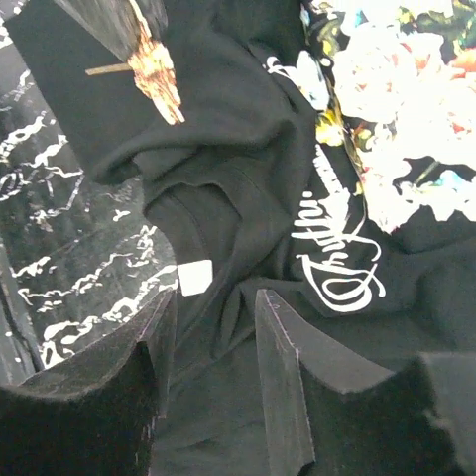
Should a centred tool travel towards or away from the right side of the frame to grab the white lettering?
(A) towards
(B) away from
(A)
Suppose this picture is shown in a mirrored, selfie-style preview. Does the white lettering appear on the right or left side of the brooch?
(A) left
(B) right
(A)
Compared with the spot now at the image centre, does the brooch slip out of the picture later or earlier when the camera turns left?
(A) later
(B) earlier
(A)
